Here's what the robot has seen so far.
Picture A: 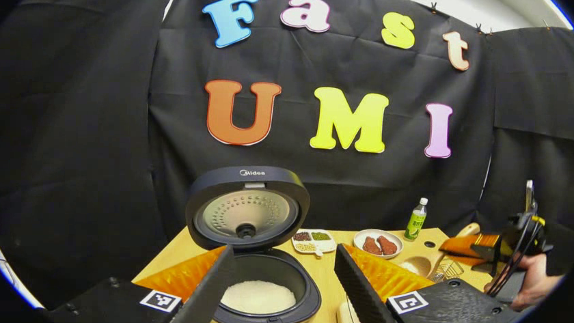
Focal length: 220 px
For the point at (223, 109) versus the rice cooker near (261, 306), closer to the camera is the rice cooker near (261, 306).
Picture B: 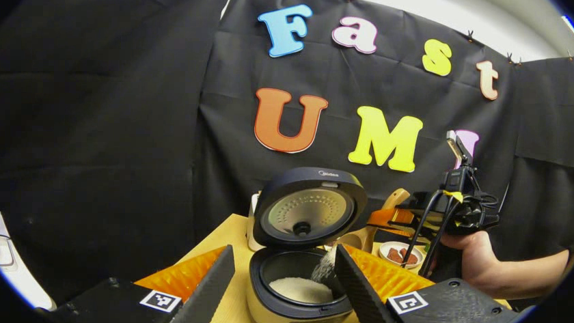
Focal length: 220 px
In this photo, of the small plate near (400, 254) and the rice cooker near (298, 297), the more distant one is the small plate.
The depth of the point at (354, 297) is 9.6 centimeters.
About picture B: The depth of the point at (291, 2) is 85.7 centimeters.
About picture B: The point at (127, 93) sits 60.9 centimeters from the camera.
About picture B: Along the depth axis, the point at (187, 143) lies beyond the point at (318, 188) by 52.8 centimeters.
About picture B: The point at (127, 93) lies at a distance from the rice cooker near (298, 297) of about 90.4 centimeters.
